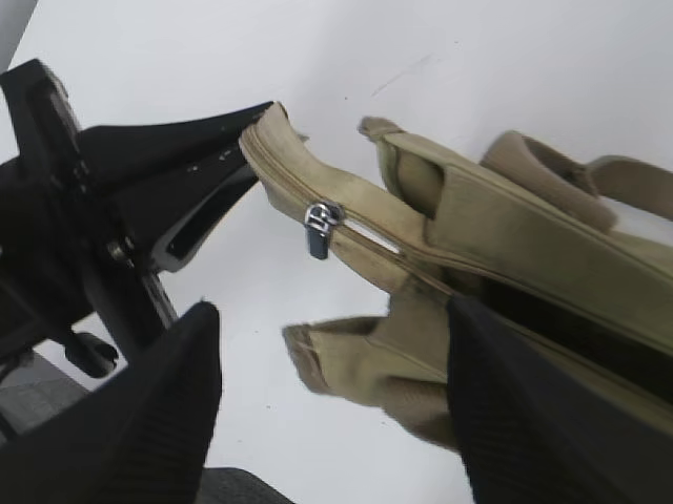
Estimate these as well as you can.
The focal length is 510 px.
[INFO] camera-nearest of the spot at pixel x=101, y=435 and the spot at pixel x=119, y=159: the spot at pixel x=101, y=435
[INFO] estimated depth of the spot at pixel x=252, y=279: 40.1 centimeters
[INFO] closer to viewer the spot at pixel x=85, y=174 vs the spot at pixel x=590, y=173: the spot at pixel x=85, y=174
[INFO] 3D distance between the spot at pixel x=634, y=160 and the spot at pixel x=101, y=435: 30.2 centimeters
